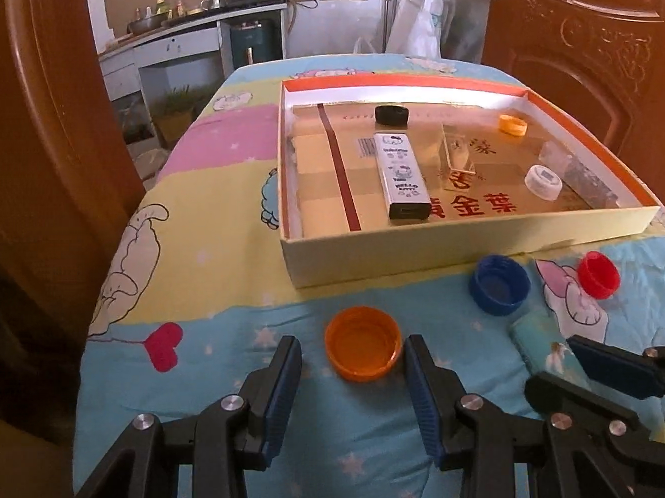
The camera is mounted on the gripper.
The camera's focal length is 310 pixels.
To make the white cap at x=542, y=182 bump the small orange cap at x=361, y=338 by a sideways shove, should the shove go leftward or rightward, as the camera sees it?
Leftward

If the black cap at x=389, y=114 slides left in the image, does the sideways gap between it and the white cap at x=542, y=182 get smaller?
No

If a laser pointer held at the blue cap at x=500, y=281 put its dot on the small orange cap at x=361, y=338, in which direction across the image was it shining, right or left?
Left

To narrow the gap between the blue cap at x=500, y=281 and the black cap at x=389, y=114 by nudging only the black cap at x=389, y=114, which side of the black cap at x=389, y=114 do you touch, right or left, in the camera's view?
Left

